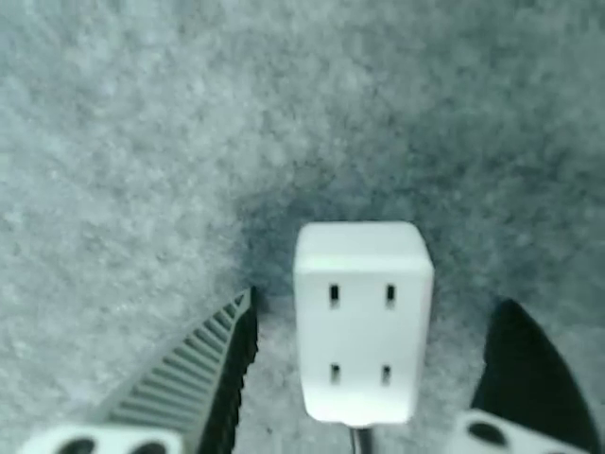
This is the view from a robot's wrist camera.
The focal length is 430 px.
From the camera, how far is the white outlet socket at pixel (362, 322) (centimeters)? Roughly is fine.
approx. 10 cm
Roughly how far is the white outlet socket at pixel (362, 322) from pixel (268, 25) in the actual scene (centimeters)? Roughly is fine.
approx. 7 cm
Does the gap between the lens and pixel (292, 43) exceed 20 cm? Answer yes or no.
no
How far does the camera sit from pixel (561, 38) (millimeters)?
approx. 96 mm
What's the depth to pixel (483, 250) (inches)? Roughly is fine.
approx. 4 in
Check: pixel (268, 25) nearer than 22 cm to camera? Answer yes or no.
yes
